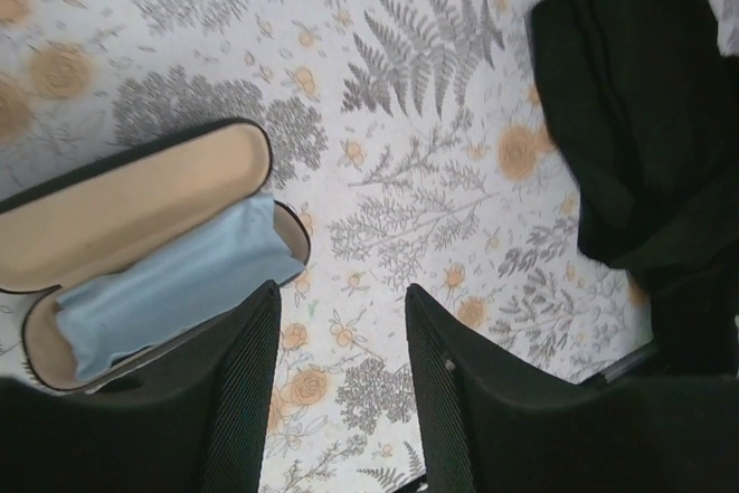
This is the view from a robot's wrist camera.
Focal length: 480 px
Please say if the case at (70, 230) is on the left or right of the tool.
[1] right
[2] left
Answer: 2
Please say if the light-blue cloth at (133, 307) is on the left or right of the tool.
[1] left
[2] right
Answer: 1
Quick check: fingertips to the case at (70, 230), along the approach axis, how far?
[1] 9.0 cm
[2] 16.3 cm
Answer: 1
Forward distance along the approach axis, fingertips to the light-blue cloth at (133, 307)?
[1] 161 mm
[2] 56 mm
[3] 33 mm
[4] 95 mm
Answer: 2
